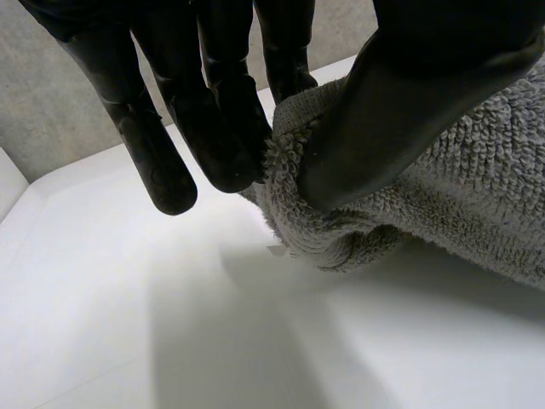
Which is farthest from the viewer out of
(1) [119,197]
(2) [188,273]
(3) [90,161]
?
(3) [90,161]

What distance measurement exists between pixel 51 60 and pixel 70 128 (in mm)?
113

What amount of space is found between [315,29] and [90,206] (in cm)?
54.7

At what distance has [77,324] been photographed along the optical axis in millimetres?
258

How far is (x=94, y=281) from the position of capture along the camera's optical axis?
11.65 inches

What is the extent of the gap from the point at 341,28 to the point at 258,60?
0.194m

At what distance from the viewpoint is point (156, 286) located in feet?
0.886

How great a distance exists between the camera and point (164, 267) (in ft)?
0.939

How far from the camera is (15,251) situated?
15.12 inches

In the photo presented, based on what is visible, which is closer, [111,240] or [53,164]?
[111,240]

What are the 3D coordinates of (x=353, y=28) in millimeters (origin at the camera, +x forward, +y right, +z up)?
(707, 171, 381)

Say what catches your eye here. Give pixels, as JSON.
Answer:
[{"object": "towel", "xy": [460, 188]}]

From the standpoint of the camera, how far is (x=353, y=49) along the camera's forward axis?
2.386 feet

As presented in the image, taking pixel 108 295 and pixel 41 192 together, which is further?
pixel 41 192

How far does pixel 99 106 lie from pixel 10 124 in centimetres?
14.7

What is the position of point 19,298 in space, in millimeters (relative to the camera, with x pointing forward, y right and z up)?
(305, -234, -84)

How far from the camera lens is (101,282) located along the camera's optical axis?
11.51 inches

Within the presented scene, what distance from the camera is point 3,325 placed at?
0.915 feet
